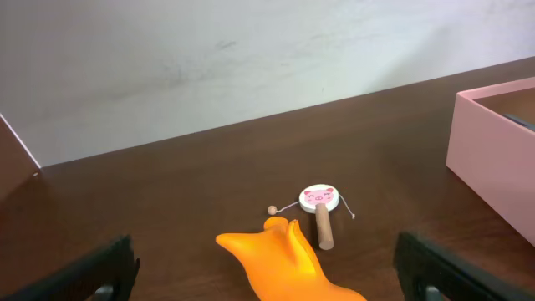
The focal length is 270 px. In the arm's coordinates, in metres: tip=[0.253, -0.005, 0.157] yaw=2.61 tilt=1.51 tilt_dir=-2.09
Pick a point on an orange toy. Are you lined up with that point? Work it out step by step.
Orange toy: at (273, 252)
Going straight down, the gripper lands: below the picture
Gap right in the picture ~ -0.018 m
Gap up in the picture ~ 0.088 m
Picture right, in the arm's axes = (cos(yaw), sin(yaw)) = (cos(2.61), sin(2.61)) = (-0.862, 0.507)
Picture up, in the arm's axes = (-sin(yaw), cos(yaw)) = (-0.507, -0.862)
Move = gap right * picture right + gap up * picture up = -0.018 * (-0.862, 0.507) + 0.088 * (-0.507, -0.862) = (-0.029, -0.085) m
Goal = tip + move = (0.253, -0.005) + (-0.029, -0.085) = (0.224, -0.090) m
Length of the move = sqrt((-0.029)**2 + (-0.085)**2) = 0.090 m
Lined up (within 0.02 m)? 0.090 >= 0.02, so no
